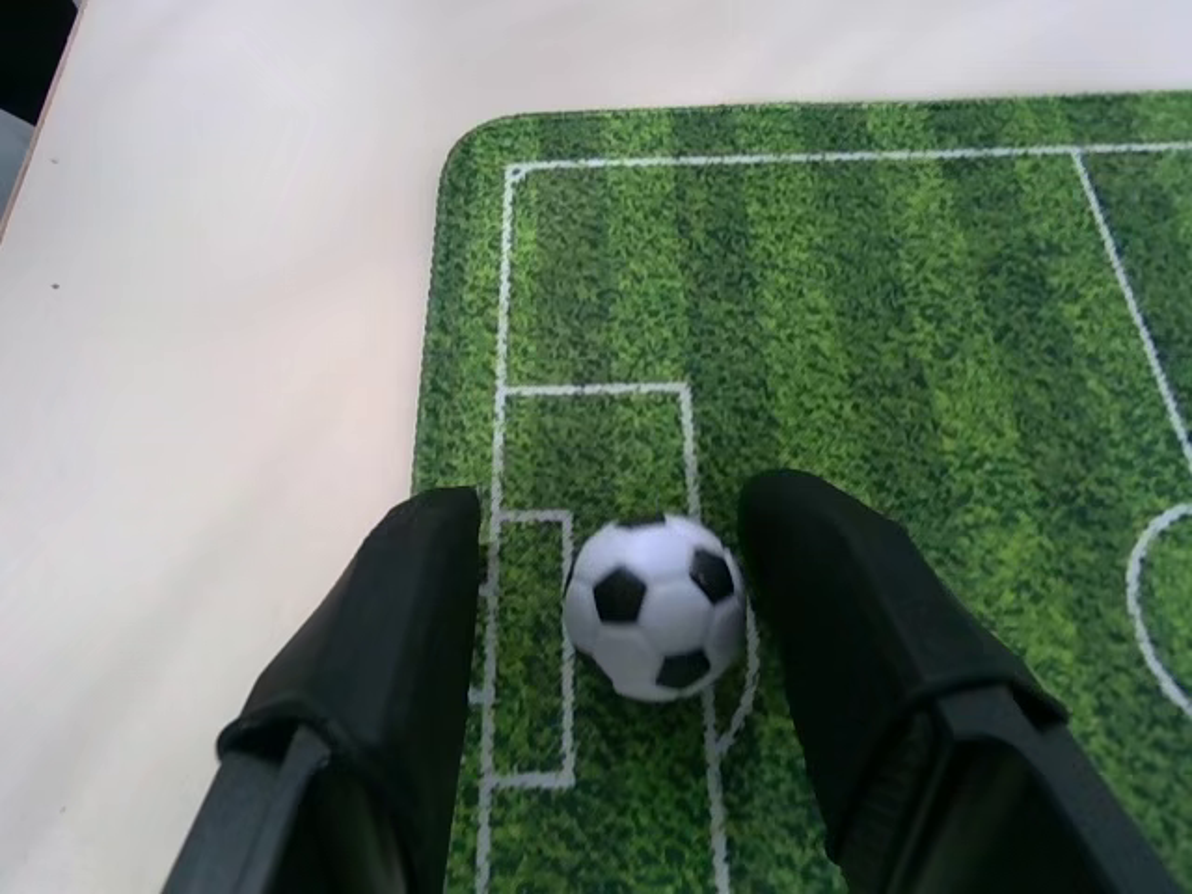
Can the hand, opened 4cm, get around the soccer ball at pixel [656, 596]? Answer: Yes
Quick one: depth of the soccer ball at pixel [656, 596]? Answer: 3.3in
